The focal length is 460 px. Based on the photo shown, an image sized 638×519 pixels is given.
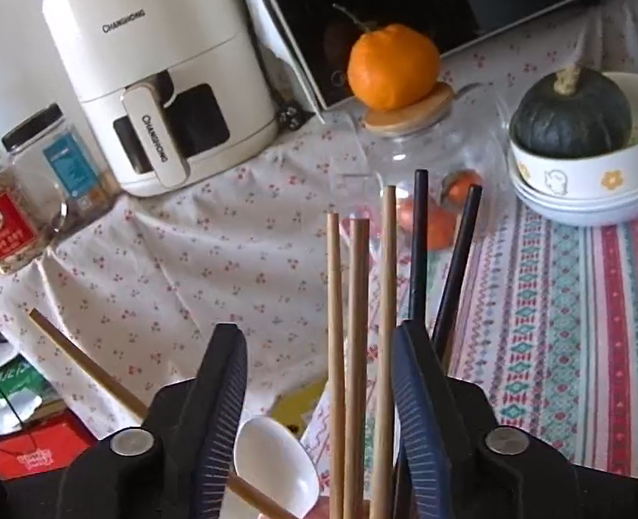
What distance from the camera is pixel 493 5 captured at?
535mm

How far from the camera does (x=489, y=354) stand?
1.219ft

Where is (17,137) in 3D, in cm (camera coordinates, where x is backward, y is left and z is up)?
(-62.3, 39.9, 14.9)

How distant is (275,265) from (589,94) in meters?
0.437

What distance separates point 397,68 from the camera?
1.405 feet

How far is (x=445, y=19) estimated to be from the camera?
535 millimetres

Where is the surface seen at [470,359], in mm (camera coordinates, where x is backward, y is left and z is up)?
(-377, -108, -73)

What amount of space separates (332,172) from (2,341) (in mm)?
580

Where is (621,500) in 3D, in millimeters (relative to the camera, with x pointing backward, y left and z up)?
(-70, -47, -39)

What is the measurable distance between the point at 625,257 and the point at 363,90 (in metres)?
0.260

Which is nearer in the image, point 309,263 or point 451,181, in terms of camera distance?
point 451,181

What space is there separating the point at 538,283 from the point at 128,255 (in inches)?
19.19

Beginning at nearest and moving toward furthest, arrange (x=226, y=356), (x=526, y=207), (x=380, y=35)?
(x=226, y=356) < (x=380, y=35) < (x=526, y=207)

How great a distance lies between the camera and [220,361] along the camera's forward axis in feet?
0.350

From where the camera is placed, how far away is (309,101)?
2.045ft

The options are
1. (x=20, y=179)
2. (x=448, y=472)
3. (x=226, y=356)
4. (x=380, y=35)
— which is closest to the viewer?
(x=448, y=472)

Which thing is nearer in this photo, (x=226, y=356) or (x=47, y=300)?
(x=226, y=356)

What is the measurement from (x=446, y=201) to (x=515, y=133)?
103 millimetres

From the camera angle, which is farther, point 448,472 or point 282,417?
point 282,417

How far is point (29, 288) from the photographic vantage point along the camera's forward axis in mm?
655

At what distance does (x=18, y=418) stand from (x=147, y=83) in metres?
0.537

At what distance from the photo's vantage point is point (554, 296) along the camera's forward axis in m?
0.382

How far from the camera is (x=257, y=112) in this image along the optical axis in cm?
64.0
